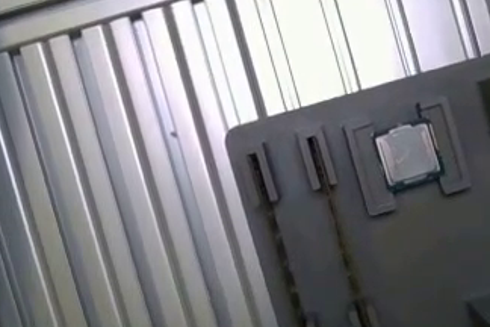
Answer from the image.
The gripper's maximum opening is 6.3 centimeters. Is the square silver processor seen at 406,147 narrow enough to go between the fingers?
yes
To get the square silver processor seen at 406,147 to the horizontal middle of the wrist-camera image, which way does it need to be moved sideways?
left
